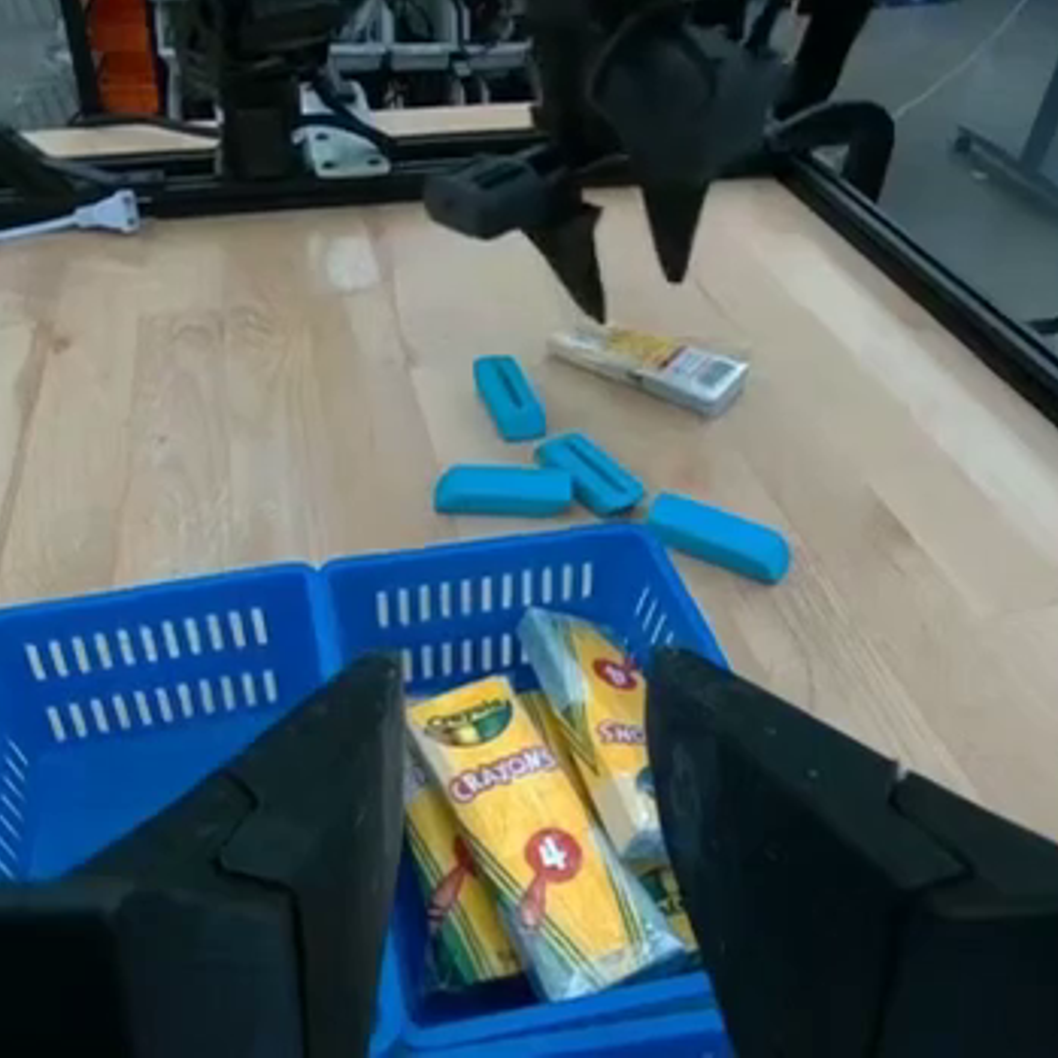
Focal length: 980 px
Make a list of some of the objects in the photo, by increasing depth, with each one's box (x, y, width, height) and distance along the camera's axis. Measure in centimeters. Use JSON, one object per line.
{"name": "yellow crayon pack", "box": [406, 676, 279, 324], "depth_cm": 24.4}
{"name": "yellow crayon pack", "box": [406, 758, 115, 230], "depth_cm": 25.6}
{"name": "yellow crayon pack", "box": [518, 609, 149, 261], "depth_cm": 29.4}
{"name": "blue plastic bin", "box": [324, 524, 401, 525], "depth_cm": 33.2}
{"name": "blue eraser", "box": [646, 494, 145, 91], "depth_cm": 39.3}
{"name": "blue eraser", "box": [434, 464, 139, 51], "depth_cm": 42.0}
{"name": "blue eraser", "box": [534, 434, 112, 81], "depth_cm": 42.2}
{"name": "blue eraser", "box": [473, 355, 73, 88], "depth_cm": 48.5}

